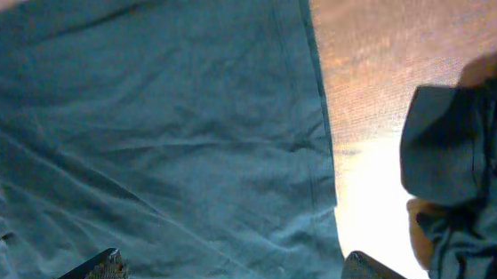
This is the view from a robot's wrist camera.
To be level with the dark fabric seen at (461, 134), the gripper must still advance 16.9 centimeters.
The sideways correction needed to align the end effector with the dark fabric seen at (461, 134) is 20.2 centimeters right.
